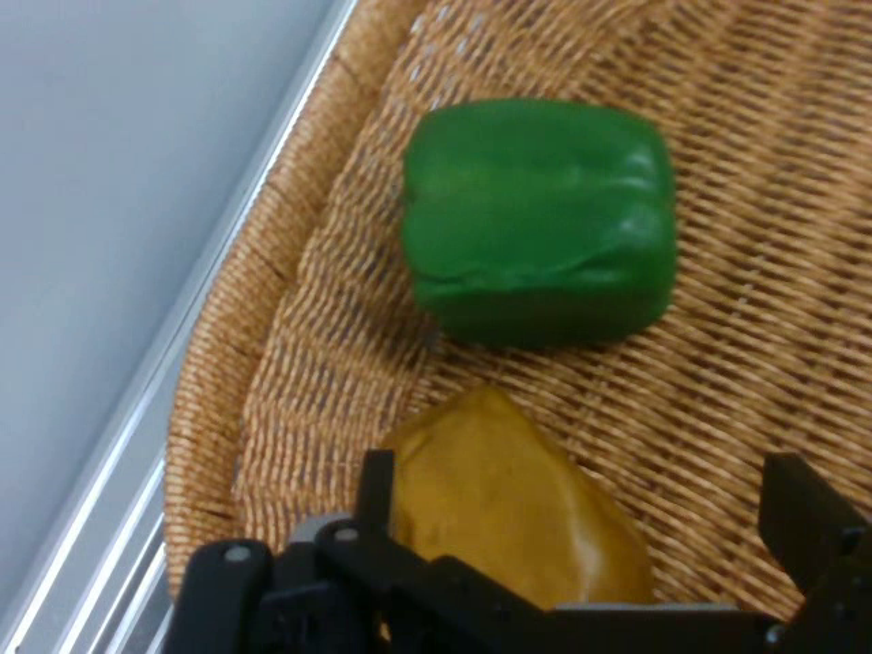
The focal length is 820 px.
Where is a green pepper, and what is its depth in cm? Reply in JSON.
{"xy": [537, 218], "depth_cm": 22.9}
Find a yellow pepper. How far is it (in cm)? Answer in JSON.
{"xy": [511, 511], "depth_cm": 22.3}
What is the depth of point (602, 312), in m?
0.245
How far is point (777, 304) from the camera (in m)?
0.255
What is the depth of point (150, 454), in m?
0.339
